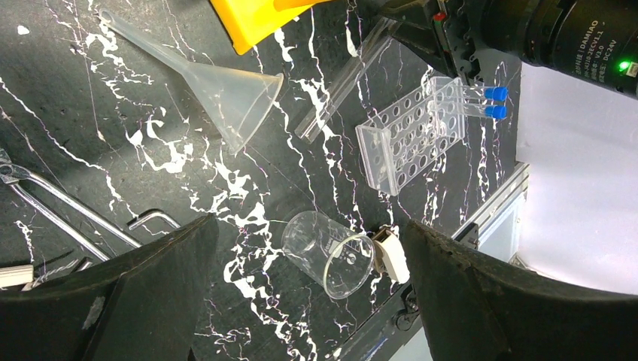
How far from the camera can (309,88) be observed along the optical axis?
0.909ft

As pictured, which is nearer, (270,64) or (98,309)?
(98,309)

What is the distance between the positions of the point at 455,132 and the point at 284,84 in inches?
9.00

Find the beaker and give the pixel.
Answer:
(330, 253)

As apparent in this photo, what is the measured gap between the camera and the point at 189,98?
0.721ft

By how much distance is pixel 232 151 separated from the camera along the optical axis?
0.250 metres

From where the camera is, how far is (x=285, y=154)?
0.282 metres

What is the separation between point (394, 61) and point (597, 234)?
56.7cm

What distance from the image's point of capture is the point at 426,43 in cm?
27.0

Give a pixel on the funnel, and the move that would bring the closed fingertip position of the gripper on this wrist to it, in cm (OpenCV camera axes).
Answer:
(232, 94), offset (-5.5, -8.2, 8.4)

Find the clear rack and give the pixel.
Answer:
[410, 135]

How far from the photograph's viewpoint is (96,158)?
19.7 centimetres

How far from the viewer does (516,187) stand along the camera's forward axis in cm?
63.7

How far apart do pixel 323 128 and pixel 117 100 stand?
0.166 meters

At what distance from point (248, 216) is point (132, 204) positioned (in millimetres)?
91

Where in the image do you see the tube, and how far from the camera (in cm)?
(342, 83), 29.8 cm

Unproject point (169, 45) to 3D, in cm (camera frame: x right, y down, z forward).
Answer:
(-9.1, -8.7, 20.3)

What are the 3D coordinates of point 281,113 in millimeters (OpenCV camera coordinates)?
(-26, -57, 268)

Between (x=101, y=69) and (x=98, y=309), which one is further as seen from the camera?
(x=101, y=69)

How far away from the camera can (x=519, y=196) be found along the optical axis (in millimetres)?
658
